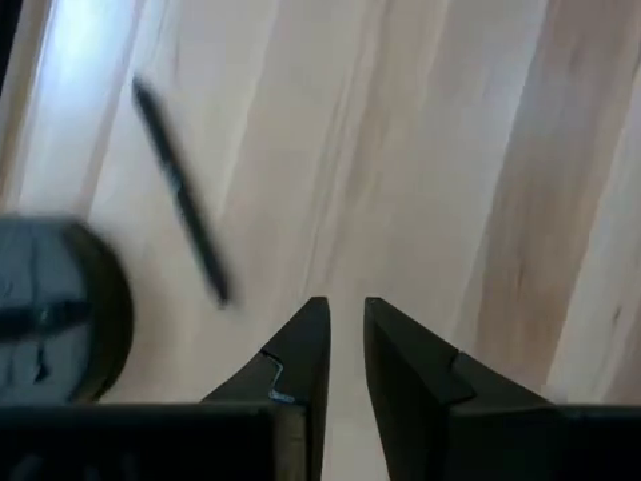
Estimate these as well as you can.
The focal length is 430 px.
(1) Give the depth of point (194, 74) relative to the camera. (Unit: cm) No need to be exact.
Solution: 25 centimeters
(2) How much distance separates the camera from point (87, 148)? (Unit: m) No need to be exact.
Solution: 0.26 meters
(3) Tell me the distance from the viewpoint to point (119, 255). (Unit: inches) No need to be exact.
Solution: 10 inches
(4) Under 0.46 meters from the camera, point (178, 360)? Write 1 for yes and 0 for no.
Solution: 1
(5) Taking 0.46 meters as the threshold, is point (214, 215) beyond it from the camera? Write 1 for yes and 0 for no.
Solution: 0
